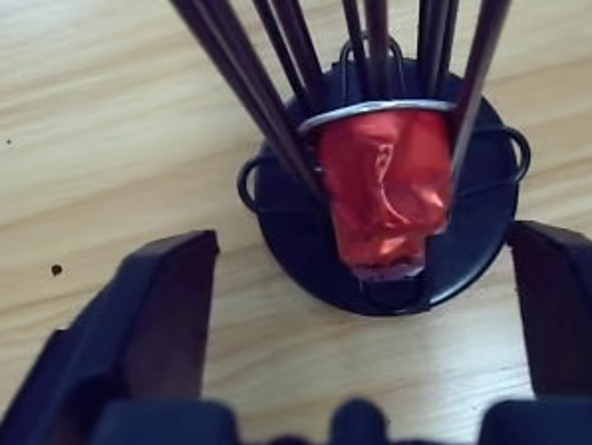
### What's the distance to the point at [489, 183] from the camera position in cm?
23.5 cm

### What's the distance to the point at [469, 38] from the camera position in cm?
25.5 cm

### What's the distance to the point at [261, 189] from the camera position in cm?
25.1 cm

